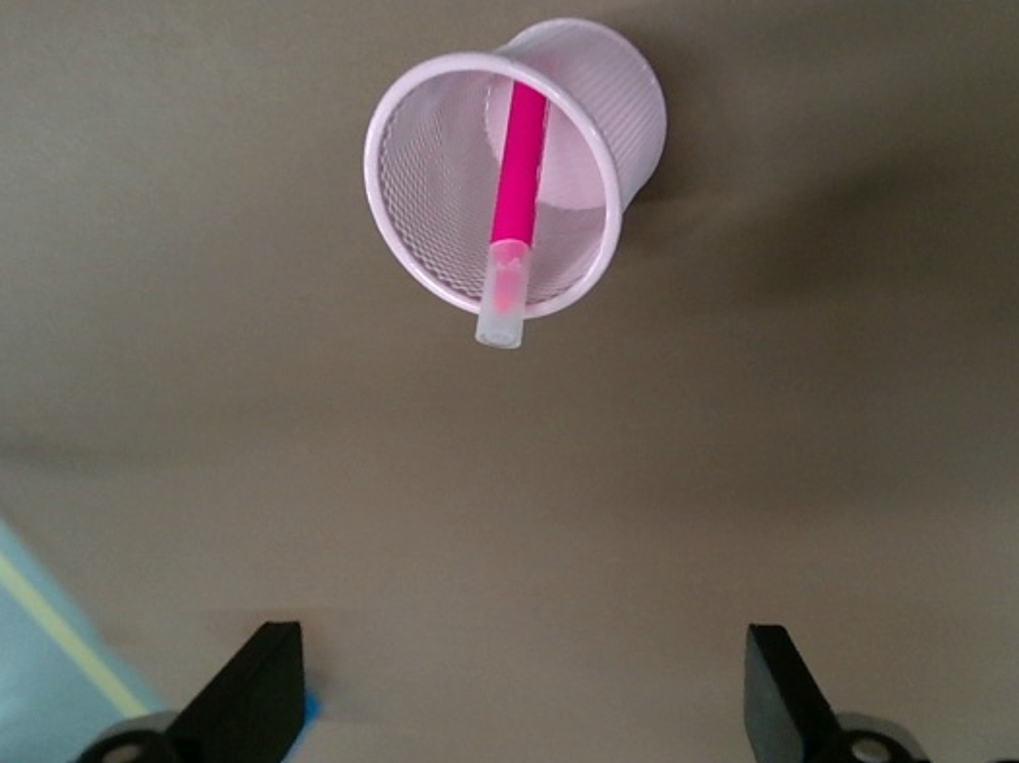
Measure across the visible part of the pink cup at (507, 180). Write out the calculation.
True size ~ 11.4 cm
Opposite edges: (379, 223), (666, 128)
Size in pixels = sqrt((666 - 379)**2 + (223 - 128)**2) = 302 px
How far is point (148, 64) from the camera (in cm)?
36.8
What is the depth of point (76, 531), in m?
0.64
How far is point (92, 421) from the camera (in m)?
0.54
